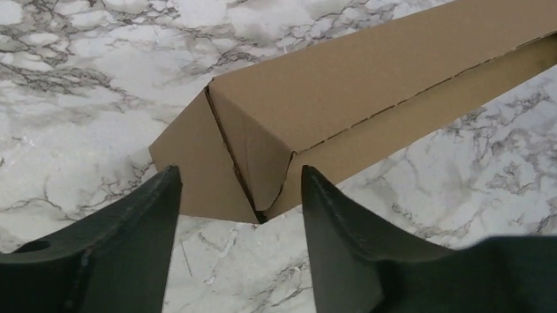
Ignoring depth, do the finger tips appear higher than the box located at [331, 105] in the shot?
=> no
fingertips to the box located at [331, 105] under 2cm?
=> no
